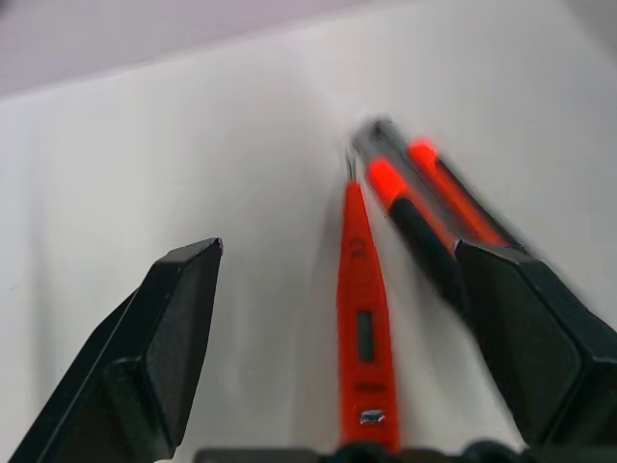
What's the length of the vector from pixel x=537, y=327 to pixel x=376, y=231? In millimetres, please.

57mm

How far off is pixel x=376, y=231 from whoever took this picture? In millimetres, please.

118mm

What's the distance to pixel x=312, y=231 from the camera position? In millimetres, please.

119mm

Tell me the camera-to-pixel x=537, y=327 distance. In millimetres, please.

68mm

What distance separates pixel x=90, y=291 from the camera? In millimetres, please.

112mm

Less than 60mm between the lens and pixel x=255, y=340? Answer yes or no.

no

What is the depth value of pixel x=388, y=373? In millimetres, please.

95mm

